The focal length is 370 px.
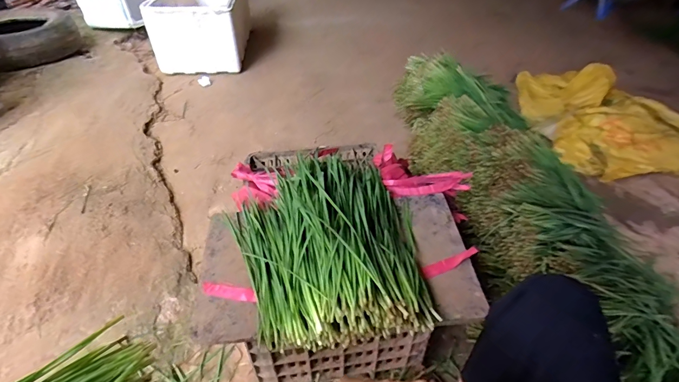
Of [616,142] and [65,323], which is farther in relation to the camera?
[616,142]

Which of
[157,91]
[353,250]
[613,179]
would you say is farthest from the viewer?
[157,91]

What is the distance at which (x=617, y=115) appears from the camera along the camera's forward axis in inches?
53.65

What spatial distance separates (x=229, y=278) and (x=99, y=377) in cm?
29.2

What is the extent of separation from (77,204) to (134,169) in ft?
0.654

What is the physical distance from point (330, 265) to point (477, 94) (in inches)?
32.21

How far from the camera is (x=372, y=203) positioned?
671mm

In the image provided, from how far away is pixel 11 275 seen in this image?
845mm

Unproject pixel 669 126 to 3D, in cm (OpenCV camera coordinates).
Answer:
(127.1, -24.7, 141.7)

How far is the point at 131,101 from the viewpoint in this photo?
150.2 cm

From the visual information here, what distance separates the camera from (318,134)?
1489mm

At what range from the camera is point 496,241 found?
77.4 centimetres

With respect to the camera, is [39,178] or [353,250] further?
[39,178]

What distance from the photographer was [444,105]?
900 mm

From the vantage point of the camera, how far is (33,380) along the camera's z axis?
0.995 feet

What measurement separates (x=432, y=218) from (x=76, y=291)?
80.6 centimetres

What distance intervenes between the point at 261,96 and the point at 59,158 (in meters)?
0.796

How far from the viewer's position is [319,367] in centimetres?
66.7

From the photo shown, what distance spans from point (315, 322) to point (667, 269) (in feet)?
3.438

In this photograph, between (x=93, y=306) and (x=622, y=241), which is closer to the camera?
(x=93, y=306)

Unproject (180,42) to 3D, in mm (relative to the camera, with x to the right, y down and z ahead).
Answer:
(-705, -657, 1627)

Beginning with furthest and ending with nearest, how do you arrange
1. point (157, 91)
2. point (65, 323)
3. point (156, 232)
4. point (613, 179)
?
point (157, 91) → point (613, 179) → point (156, 232) → point (65, 323)

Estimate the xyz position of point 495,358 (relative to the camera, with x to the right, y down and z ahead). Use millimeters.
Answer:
(211, 227, 498)
